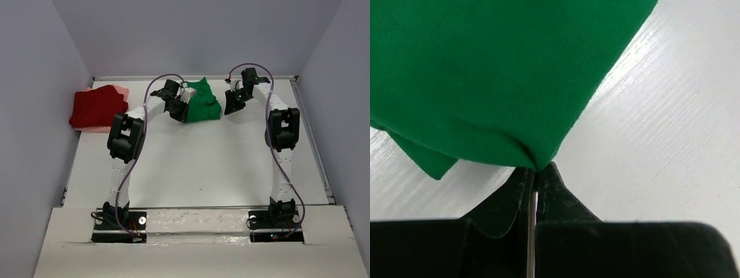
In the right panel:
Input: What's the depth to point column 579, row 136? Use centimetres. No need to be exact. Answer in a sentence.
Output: It's roughly 18cm from the lens.
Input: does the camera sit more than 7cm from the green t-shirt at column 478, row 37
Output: yep
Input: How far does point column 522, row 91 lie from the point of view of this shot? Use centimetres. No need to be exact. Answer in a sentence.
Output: The camera is 14cm from point column 522, row 91.
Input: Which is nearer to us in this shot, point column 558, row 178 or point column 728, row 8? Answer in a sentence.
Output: The closer one is point column 558, row 178.
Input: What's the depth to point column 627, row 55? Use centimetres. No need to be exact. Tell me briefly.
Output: Estimated at 17cm.
